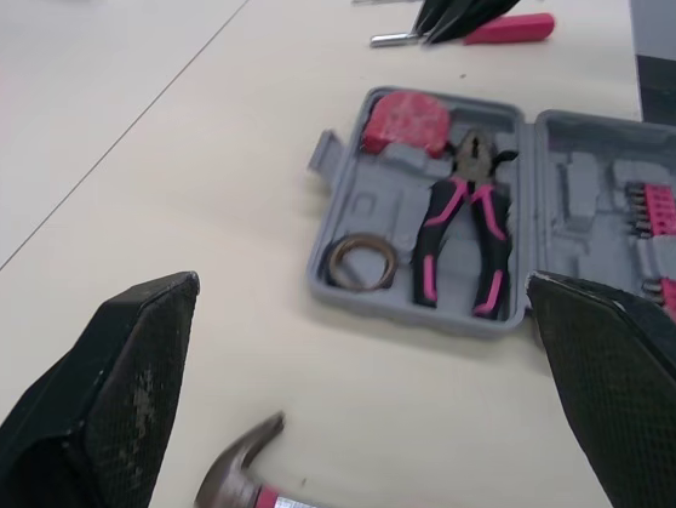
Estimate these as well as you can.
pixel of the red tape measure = (404, 119)
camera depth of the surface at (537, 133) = 34 centimeters.
